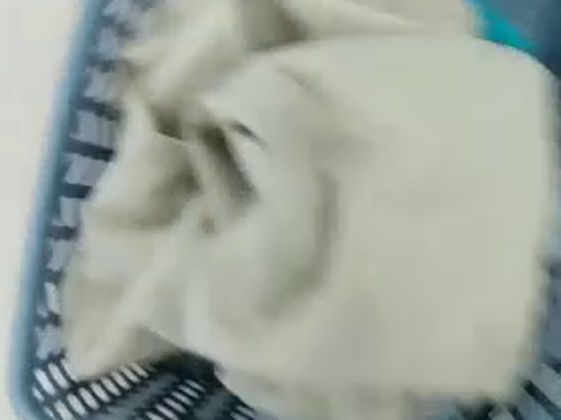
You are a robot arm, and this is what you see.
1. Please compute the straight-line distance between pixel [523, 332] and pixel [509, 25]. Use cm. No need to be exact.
19 centimetres
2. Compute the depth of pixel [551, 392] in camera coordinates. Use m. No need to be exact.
0.28 metres
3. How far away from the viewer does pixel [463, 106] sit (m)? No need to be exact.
0.24 metres
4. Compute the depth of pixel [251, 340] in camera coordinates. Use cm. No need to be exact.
22 centimetres
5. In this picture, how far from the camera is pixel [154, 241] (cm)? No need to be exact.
27 centimetres
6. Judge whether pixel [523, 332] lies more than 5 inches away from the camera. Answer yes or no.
Yes
